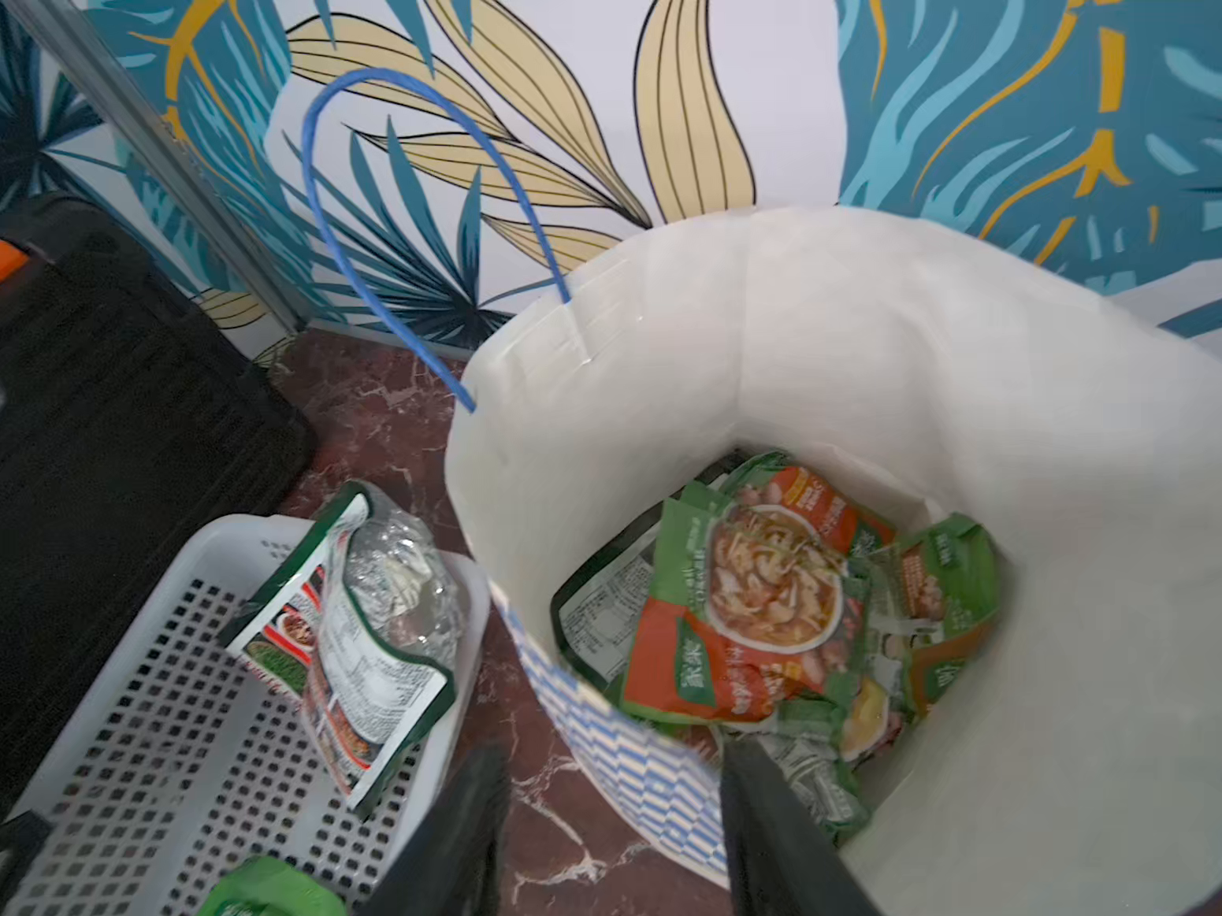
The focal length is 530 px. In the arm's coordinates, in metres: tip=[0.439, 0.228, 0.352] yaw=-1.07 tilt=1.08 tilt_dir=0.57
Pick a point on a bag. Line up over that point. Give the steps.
Bag: pixel (847, 336)
Spot straight below the gripper: (658, 820)
Error right in the picture ≈ 0.125 m
Error up in the picture ≈ 0.230 m
Picture right, in the arm's axes = (cos(yaw), sin(yaw)) = (cos(-1.07), sin(-1.07)) = (0.480, -0.877)
Picture up, in the arm's axes = (-sin(yaw), cos(yaw)) = (0.877, 0.480)
Move = error right × picture right + error up × picture up = 0.125 × (0.480, -0.877) + 0.230 × (0.877, 0.480) = (0.262, 0.001) m
Target = tip + move = (0.439, 0.228) + (0.262, 0.001) = (0.701, 0.229) m
Length of the move = √(0.262² + 0.001²) = 0.262 m
Already lined up (within 0.02 m)? 0.262 ≥ 0.02, so no
